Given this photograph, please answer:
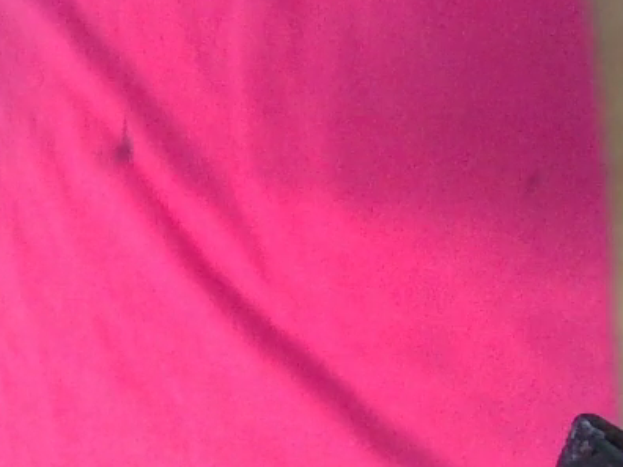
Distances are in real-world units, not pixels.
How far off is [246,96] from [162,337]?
0.316 feet

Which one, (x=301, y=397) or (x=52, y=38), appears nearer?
(x=301, y=397)

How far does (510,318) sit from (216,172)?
4.46 inches

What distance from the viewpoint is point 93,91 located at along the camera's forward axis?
248mm

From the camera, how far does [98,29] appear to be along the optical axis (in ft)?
0.819

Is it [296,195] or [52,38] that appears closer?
[296,195]

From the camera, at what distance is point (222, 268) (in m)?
0.226

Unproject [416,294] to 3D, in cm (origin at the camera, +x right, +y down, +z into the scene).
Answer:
(3.4, 2.0, 20.5)

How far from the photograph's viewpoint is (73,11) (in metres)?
0.254

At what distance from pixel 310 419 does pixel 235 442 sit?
3.1 centimetres

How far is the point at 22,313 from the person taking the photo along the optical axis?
9.99 inches

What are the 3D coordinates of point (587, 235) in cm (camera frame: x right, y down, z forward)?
(8.2, 0.0, 19.1)

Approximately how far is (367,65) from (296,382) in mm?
112

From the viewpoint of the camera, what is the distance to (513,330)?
0.642ft

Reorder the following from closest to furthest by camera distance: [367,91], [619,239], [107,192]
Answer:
[619,239]
[367,91]
[107,192]

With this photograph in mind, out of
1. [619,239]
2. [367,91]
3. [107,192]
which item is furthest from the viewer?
[107,192]

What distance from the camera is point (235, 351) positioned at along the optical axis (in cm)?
22.3

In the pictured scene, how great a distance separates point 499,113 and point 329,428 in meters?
0.117

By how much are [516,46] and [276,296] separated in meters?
0.114

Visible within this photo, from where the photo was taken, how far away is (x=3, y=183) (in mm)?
261

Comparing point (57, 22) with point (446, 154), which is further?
point (57, 22)

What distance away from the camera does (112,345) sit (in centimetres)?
23.9

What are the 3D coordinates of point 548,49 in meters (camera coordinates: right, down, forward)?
(0.073, -0.057, 0.197)
